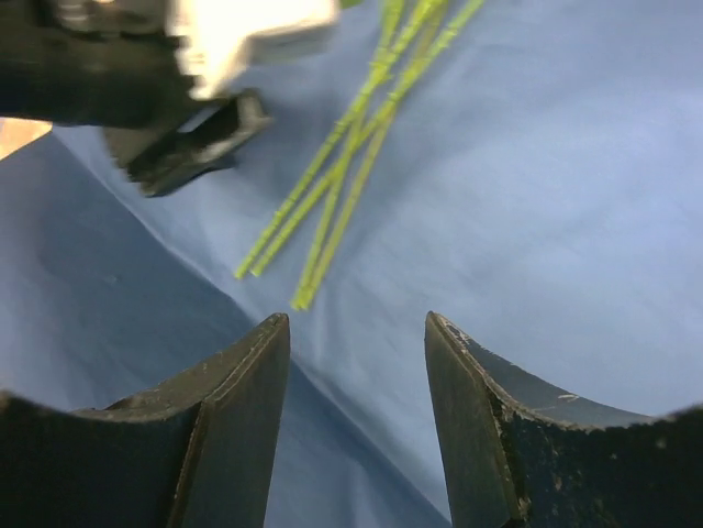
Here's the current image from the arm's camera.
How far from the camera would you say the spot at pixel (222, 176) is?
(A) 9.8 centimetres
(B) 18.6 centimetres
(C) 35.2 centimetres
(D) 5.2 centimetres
(C) 35.2 centimetres
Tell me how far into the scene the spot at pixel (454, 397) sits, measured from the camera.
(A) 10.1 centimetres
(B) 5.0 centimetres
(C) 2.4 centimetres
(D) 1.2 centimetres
(A) 10.1 centimetres
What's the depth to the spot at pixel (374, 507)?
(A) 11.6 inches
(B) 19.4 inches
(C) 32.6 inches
(A) 11.6 inches
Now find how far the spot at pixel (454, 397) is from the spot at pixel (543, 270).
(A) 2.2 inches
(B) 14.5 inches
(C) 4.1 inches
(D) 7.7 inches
(D) 7.7 inches
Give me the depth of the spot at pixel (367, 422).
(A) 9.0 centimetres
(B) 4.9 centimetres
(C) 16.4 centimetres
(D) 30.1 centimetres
(D) 30.1 centimetres
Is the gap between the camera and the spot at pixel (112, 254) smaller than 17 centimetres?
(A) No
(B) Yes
(A) No
